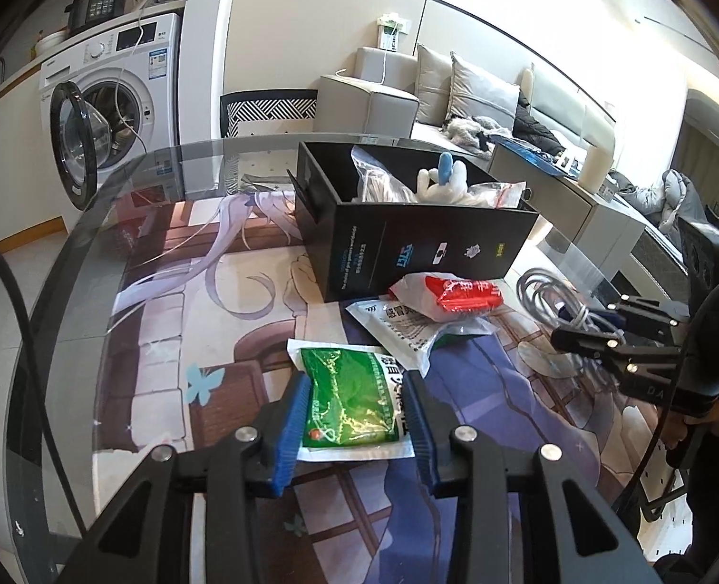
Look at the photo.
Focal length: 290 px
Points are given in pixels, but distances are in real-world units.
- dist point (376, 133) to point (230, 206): 78.9 cm
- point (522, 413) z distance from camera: 15.5 cm
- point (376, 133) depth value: 88.8 cm
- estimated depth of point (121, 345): 13.9 cm
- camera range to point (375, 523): 10.3 cm
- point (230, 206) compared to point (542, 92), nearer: point (230, 206)
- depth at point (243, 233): 23.9 cm
